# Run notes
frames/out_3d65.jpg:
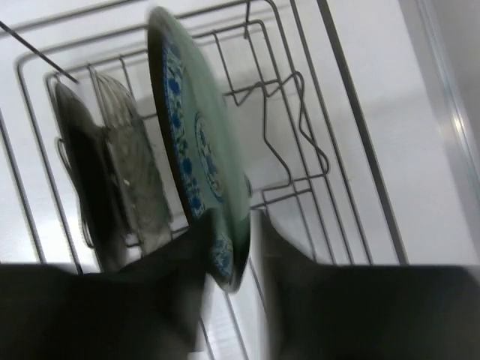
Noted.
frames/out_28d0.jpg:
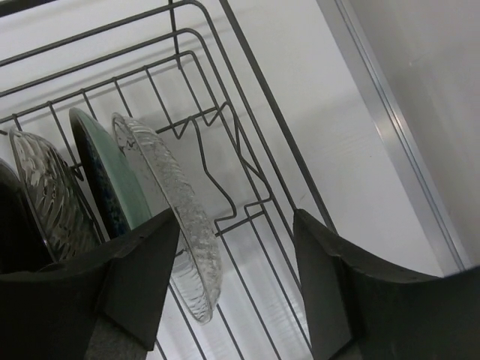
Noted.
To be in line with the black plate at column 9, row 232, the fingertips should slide 11.4 cm left.
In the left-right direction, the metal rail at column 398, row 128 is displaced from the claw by 17.9 cm right.
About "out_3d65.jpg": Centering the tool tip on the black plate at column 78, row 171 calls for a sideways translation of 8.1 cm left.
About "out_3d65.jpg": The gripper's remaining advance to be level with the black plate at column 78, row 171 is 1.7 cm.
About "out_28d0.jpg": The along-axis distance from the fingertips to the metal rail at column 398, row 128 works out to 18.2 cm.
